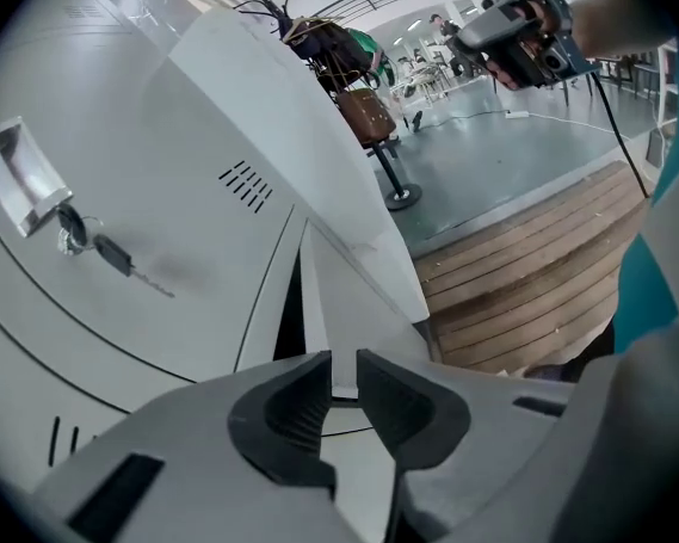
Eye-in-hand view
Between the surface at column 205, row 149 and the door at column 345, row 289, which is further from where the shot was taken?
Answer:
the door at column 345, row 289
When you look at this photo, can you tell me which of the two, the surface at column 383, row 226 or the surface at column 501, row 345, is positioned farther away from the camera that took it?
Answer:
the surface at column 501, row 345
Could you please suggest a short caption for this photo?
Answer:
A gripper's view of a pale metal cabinet with keys hanging from its lock.
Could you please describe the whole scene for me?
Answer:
A gripper with dark fingertips is in front of a pale metal cabinet that has a recessed handle, vent slots and keys hanging from it. To the right are curved wooden steps and a grey floor, with a stand holding bags, some furniture and a person in the background. A hand at the upper right is holding a grey and black device with a cable.
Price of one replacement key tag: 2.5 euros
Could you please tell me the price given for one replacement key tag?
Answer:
2.5 euros
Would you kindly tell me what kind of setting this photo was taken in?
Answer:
It appears to be an indoor workspace with a smooth grey floor and some wooden steps.
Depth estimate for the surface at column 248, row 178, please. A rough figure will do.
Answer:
around 200 mm
